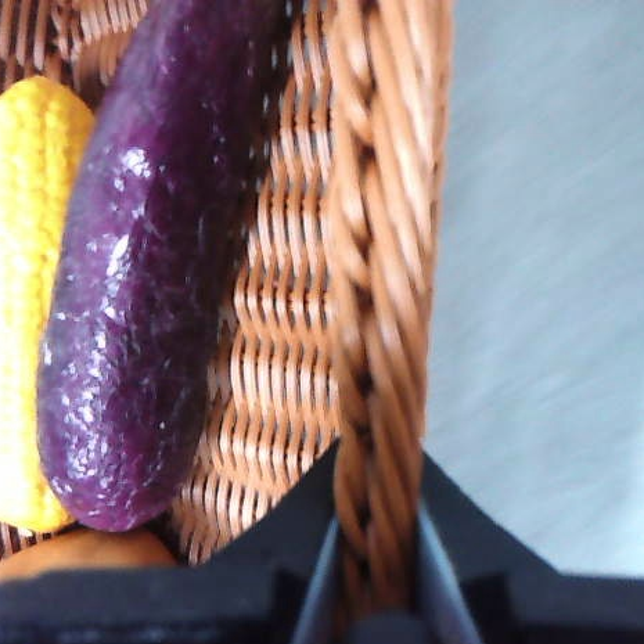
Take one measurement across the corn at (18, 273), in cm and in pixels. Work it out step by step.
Physical size ≈ 14.0 cm
Edges: (6, 524), (29, 78)
Apparent size = √((29 - 6)² + (524 - 78)²) = 447 px
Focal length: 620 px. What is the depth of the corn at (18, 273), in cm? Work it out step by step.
Distance from the camera = focal length × physical size / apparent size = 620 × 14.0 / 447 = 19.4 cm
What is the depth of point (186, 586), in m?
0.056
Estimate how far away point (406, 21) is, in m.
0.086
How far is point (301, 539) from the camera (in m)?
0.087
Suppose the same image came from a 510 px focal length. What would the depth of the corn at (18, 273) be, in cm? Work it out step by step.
Distance from the camera = focal length × physical size / apparent size = 510 × 14.0 / 447 = 16.0 cm
